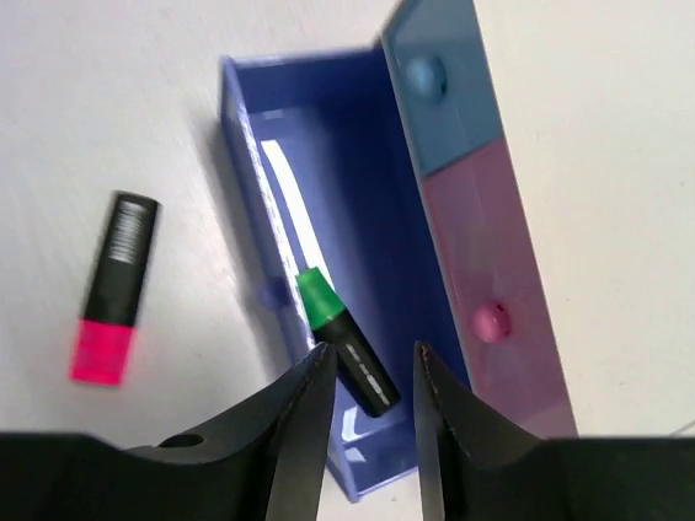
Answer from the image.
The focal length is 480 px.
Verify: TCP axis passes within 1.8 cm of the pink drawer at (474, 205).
No

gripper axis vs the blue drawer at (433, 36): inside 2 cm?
No

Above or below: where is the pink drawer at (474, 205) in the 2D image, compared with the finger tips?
Above

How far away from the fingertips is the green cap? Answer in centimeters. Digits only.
14.6

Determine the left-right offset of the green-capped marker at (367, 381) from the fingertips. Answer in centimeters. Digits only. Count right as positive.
-1.1

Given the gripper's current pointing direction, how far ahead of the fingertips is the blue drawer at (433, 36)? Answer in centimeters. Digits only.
13.6

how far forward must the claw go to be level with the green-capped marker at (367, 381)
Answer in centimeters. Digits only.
7.3

